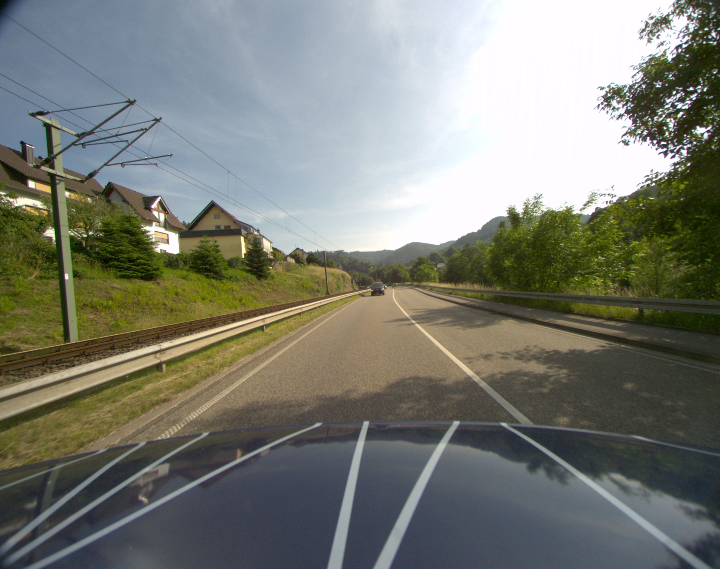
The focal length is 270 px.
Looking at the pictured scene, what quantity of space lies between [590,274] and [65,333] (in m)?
23.1

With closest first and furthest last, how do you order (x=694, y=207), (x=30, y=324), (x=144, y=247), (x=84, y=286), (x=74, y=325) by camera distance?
(x=694, y=207), (x=74, y=325), (x=30, y=324), (x=84, y=286), (x=144, y=247)

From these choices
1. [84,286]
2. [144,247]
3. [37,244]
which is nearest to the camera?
[37,244]

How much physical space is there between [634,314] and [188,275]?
26545mm

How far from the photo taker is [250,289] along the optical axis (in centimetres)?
2915

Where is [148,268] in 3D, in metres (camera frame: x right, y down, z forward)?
(-14.11, -1.06, 18.22)

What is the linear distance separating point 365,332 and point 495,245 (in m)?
11.1

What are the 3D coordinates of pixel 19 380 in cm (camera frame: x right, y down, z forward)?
(-624, 176, 505)

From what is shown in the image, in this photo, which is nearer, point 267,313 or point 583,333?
point 583,333

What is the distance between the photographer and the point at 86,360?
619cm

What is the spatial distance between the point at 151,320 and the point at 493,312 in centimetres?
1802

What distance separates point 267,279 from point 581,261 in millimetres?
32445

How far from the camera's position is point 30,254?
43.0 feet

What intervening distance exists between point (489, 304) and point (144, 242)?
2306cm

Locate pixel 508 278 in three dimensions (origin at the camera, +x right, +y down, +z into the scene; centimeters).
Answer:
(935, -33, 1653)

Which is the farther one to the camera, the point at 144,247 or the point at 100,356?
the point at 144,247

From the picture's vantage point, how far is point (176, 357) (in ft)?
15.3

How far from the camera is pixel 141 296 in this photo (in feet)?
53.4

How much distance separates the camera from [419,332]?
30.3 ft

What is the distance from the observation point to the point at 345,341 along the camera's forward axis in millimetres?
8010

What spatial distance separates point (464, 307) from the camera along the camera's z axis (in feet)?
57.2

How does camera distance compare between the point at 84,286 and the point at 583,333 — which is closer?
the point at 583,333

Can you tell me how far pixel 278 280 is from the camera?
37.8 m
